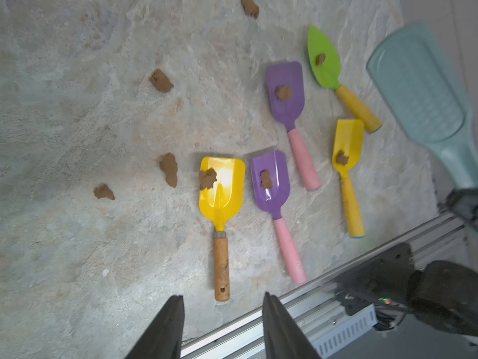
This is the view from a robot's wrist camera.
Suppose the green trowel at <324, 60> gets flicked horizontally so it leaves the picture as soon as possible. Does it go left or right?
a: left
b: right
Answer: b: right
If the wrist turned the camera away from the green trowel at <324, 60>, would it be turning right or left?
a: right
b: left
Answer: b: left
